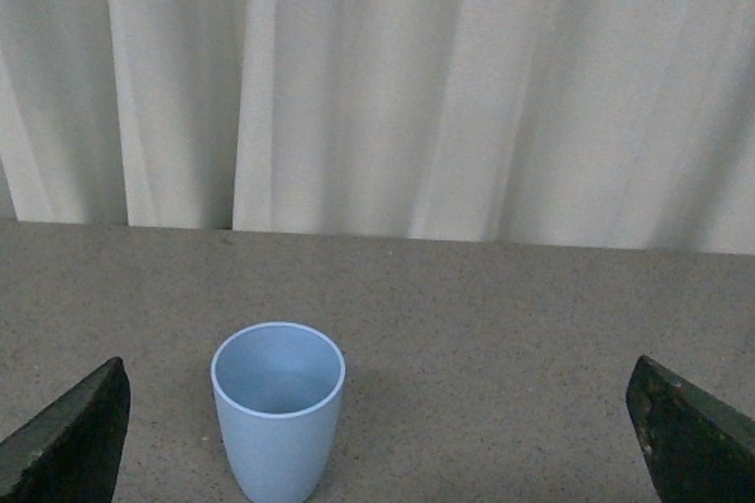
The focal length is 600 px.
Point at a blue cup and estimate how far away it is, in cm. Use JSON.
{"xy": [278, 373], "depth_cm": 40.2}
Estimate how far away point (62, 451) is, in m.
0.077
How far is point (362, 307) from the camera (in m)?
0.583
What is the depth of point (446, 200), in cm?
67.3
